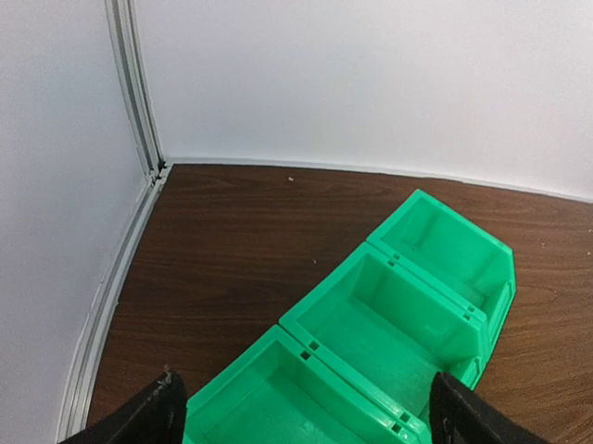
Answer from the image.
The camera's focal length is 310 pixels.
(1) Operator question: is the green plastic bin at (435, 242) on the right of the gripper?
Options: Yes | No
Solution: Yes
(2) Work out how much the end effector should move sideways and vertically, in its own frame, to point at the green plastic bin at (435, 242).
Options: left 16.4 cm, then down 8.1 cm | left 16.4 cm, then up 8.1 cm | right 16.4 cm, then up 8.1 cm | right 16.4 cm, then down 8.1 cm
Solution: right 16.4 cm, then down 8.1 cm
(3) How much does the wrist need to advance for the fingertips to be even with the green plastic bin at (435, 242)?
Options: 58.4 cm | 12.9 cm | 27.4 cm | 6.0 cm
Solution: 27.4 cm
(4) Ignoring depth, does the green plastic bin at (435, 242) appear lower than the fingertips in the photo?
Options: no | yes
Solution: no
